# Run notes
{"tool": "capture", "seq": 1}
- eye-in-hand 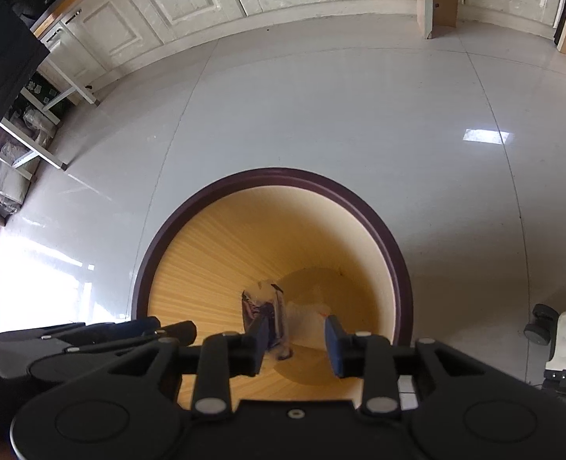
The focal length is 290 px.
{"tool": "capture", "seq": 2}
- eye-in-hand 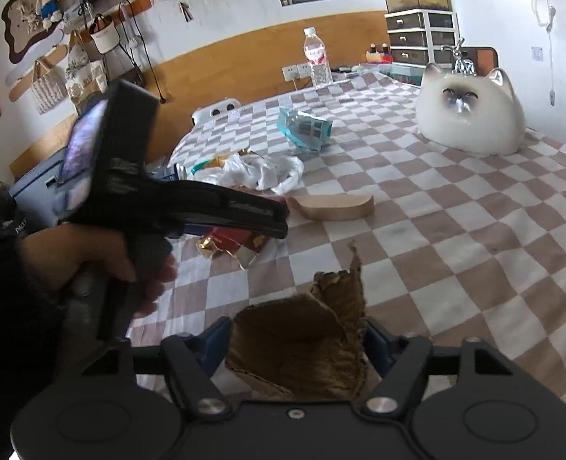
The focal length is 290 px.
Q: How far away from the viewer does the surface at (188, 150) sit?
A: 0.676 m
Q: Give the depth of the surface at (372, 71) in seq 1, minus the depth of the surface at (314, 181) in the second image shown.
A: 0.250 m
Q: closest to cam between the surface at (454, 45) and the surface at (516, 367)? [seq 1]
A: the surface at (516, 367)
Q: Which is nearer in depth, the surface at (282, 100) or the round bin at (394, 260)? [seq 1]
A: the round bin at (394, 260)
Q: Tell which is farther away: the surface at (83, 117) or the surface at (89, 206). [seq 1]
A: the surface at (83, 117)
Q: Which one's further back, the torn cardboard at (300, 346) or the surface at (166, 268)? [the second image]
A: the surface at (166, 268)
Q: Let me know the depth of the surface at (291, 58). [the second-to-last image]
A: 0.703 m
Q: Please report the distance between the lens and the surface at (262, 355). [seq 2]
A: 0.134 m
